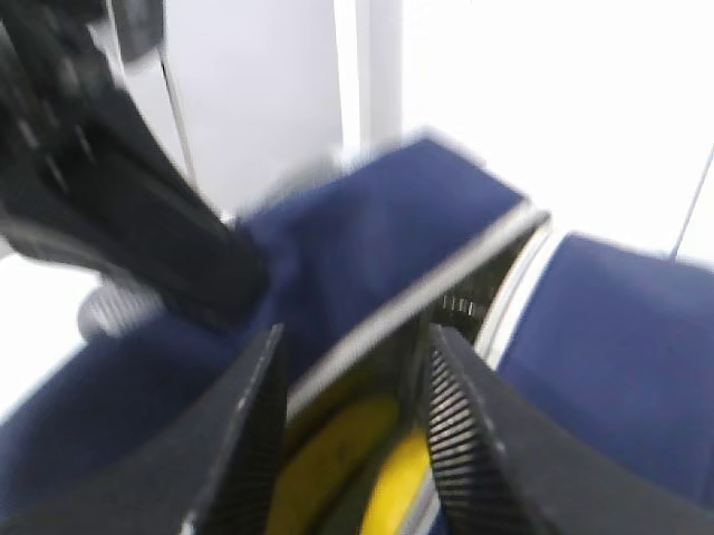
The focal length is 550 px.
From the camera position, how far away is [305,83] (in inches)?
43.65

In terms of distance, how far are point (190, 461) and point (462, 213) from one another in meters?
0.149

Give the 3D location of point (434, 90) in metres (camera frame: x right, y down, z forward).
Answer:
(0.122, -0.255, 0.896)

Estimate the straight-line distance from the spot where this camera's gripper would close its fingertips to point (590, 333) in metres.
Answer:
0.063

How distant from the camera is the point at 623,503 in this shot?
0.060m

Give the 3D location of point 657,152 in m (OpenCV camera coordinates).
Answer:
(0.274, -0.087, 0.507)

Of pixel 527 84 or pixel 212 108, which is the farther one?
pixel 212 108

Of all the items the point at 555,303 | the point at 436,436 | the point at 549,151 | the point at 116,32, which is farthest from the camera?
the point at 549,151

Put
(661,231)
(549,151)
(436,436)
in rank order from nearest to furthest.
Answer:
1. (436,436)
2. (661,231)
3. (549,151)

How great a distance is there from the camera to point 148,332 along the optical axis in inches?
6.24

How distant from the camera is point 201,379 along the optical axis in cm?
16.0

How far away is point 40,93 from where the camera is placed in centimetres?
15.3

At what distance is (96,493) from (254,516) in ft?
0.121

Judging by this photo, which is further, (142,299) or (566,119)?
(566,119)

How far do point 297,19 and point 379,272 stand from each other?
95.8cm

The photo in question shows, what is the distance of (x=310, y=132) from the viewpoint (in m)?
1.178

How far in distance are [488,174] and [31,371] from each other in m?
0.396

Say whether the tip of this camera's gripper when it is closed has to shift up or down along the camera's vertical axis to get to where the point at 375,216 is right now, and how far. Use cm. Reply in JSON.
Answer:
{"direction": "up", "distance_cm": 3.6}

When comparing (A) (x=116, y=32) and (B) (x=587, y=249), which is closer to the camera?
(B) (x=587, y=249)

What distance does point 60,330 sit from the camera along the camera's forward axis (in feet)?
1.538

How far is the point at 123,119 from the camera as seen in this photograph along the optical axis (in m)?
0.168

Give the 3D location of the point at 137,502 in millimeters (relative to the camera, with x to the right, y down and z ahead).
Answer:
(-24, 28, 61)

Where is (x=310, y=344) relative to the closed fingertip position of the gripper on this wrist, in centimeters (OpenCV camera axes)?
(-1.5, 0.7, 6.1)

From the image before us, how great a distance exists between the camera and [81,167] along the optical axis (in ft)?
0.533

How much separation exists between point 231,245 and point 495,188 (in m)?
0.103

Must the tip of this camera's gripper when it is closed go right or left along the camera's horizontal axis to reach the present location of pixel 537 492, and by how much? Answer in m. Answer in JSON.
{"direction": "right", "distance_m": 0.021}

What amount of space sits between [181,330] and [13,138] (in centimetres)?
6.9
